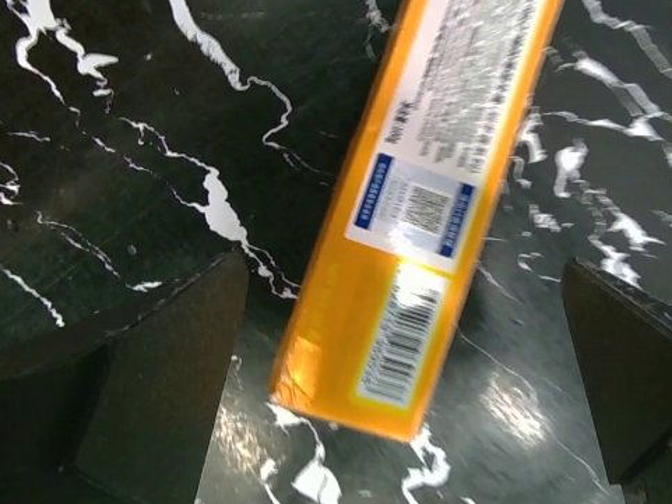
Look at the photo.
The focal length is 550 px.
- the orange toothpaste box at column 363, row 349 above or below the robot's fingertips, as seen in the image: below
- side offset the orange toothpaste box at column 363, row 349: left by 0.013 meters
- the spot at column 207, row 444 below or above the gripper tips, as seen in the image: below
